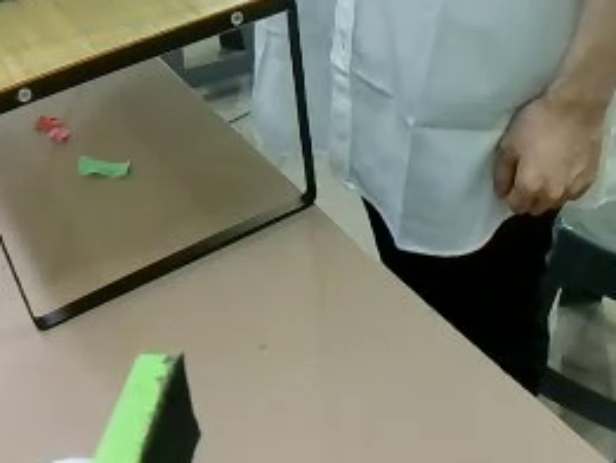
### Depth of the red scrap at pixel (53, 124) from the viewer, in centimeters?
70.6 centimeters or so.

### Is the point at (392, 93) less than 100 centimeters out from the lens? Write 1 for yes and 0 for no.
1

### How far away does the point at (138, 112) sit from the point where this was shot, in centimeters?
I'd estimate 71.2 centimeters.

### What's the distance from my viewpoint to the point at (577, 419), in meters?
Estimated at 1.302 meters.

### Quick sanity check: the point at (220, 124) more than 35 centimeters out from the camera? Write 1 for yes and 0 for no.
1

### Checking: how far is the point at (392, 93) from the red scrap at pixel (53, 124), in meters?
About 0.297 meters apart.

